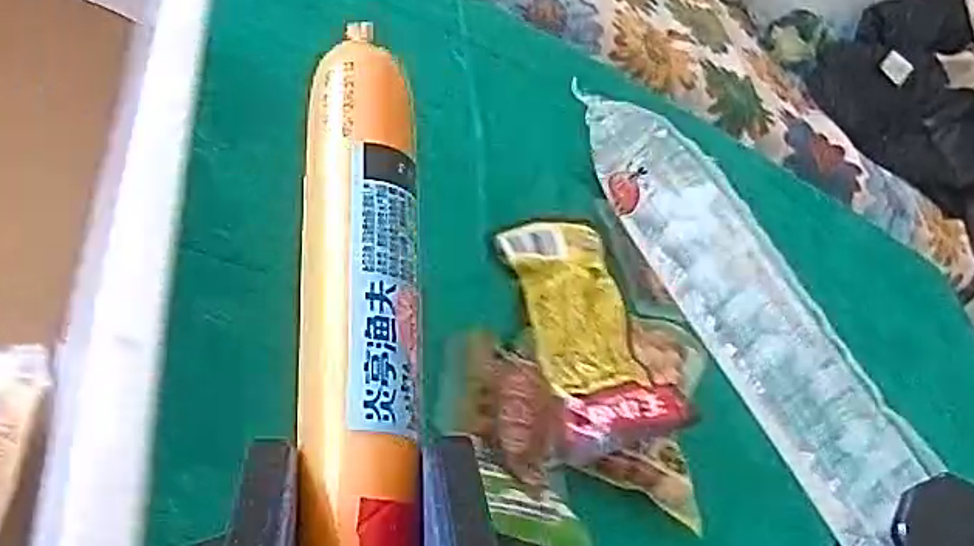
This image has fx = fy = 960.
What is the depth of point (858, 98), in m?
1.367
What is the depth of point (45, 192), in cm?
38.1
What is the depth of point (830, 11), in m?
1.493
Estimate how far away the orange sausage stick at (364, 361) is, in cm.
12.9
